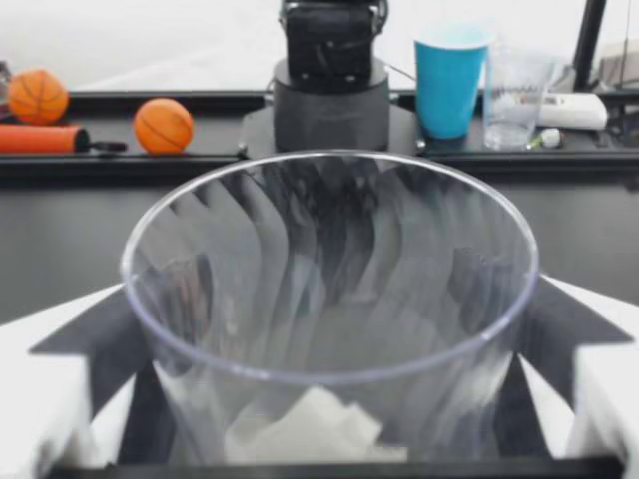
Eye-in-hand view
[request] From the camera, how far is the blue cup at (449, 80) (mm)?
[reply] roughly 698 mm
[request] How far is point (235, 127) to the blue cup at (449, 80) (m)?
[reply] roughly 0.258 m
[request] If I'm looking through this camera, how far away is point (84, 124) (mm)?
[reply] roughly 768 mm
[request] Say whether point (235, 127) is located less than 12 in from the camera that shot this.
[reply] no
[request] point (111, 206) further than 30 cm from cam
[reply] yes
